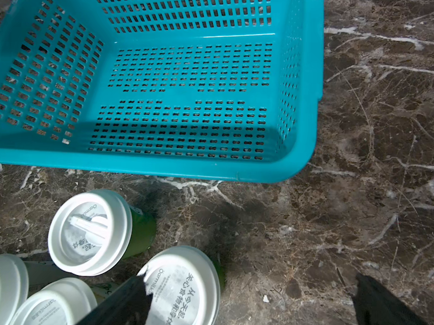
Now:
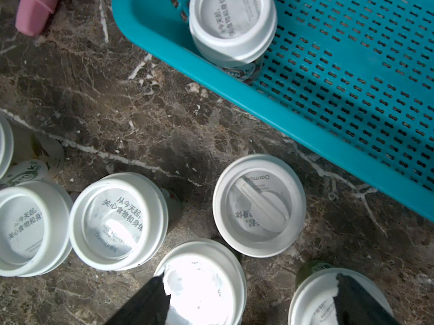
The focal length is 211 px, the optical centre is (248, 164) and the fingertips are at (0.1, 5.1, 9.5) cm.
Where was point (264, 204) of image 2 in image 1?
[94, 228]
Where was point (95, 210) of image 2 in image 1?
out of view
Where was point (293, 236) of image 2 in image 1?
[122, 242]
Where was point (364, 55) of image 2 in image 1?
[184, 91]
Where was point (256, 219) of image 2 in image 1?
[91, 242]
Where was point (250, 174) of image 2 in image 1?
[81, 210]
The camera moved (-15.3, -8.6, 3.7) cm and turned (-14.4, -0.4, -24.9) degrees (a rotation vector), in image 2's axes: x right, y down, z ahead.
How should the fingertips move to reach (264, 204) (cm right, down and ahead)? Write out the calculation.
In image 1: (94, 228)
Lens distortion: small
Without the rotation = (94, 228) rotated by (14.4, 0.4, 24.9) degrees = (96, 106)
Disparity in x = 96 - 264 = -168 px
Pixels from centre = 96 - 248 = -152 px
Depth = (focal length * move right - pixels from centre * move ahead) / disparity = (211 * (-15.3) - (-152) * 3.7) / (-168) = (-3228.3 - (-562.4)) / (-168) = -2665.9 / (-168) = 15.9 cm
Right of the camera = (x - centre x) * depth / focal length = (264 - 248) * 15.9 / 211 = 1.2 cm
Down from the camera = (y - centre y) * depth / focal length = (204 - 164) * 15.9 / 211 = 3.0 cm
Offset = (right, down, depth) - fingertips = (1.2, 3.0, 15.9) - (0.1, 5.1, 9.5) = (1.1, -2.1, 6.4) cm
Is that point where the fingertips would close? no
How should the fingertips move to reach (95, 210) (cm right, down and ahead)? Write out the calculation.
In image 1: out of view, so can't triangulate
Depth by eye ≈ 16.6 cm
Right of the camera ≈ -12.1 cm
Down from the camera ≈ 3.4 cm
Offset = (right, down, depth) - fingertips = (-12.1, 3.4, 16.6) - (0.1, 5.1, 9.5) = (-12.2, -1.7, 7.1) cm
Is that point where the fingertips would close? no
